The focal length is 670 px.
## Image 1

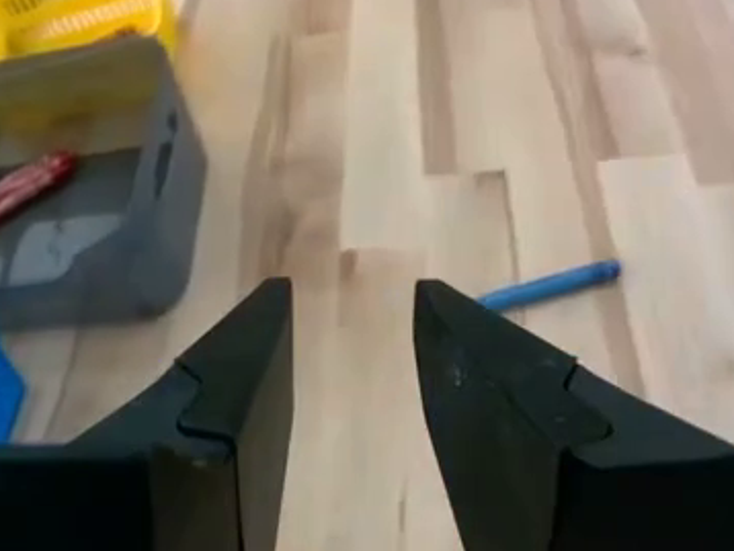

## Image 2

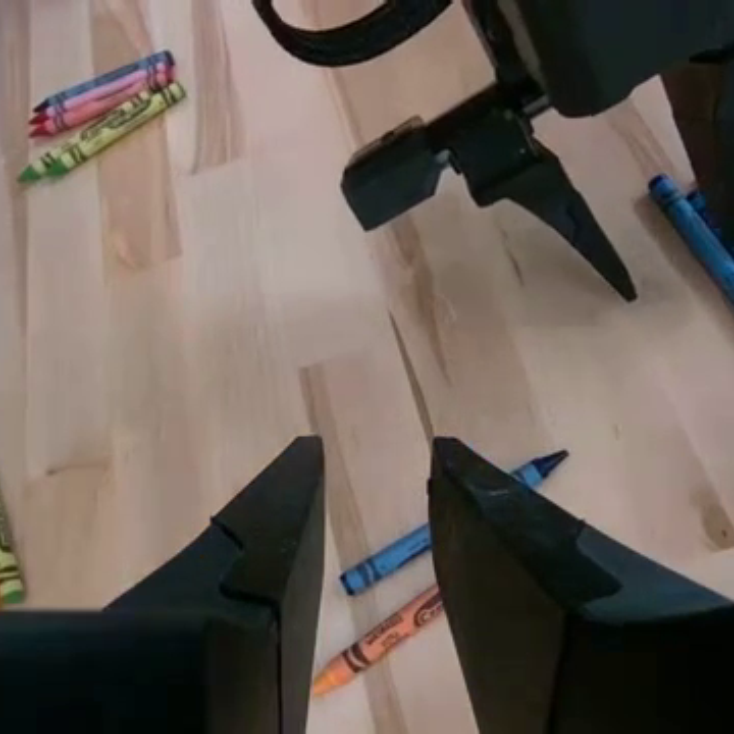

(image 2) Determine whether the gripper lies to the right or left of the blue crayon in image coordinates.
left

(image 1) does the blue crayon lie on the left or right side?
right

